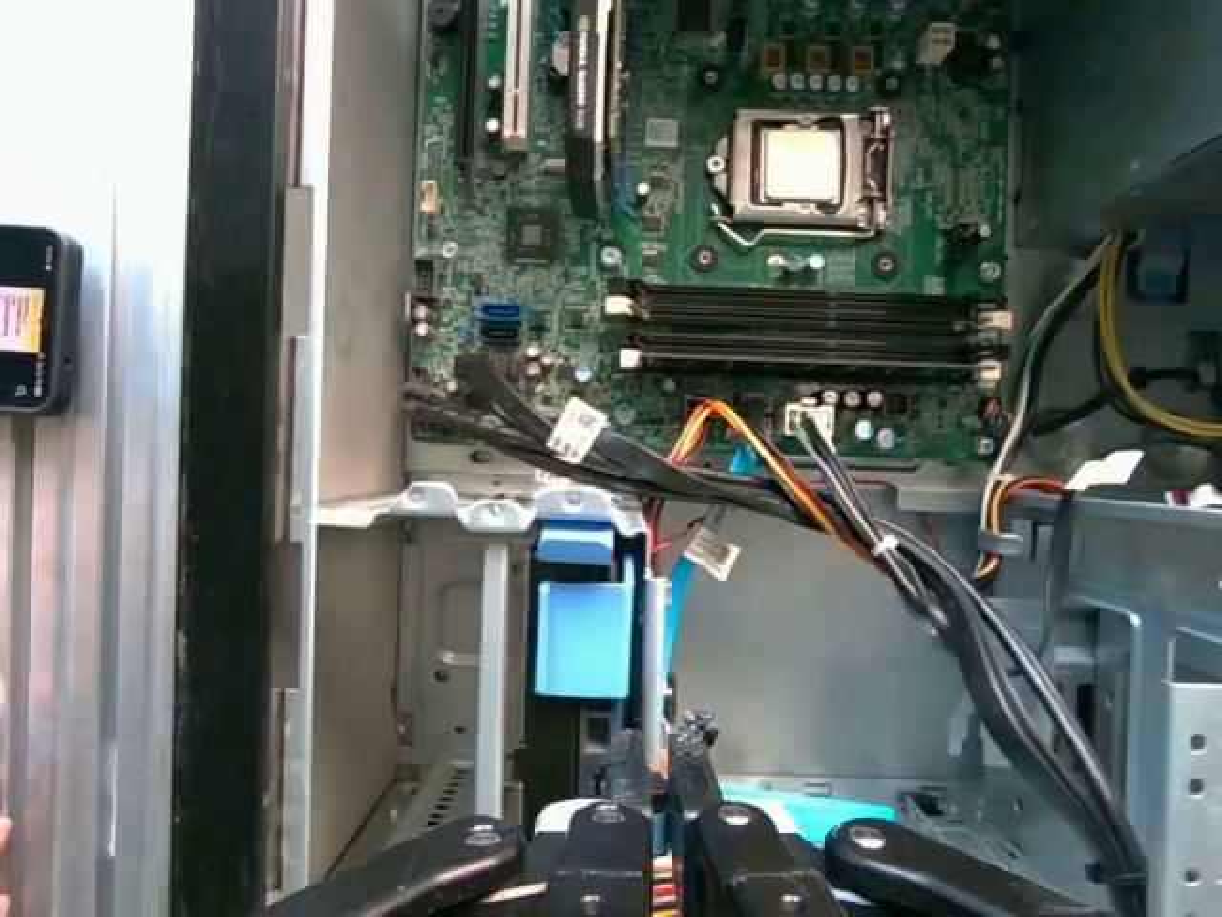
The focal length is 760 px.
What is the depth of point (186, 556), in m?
0.154
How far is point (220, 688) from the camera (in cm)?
15.4
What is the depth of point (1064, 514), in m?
0.249
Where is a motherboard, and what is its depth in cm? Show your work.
Pixel: (736, 201)
Edges: (417, 225), (1005, 232)
Span in the image = √((1005 - 417)² + (232 - 225)²) = 588 px
Actual span ≈ 24.3 cm
Distance = focal length · actual span / span in the image = 760 · 24.3 / 588 = 31.4 cm
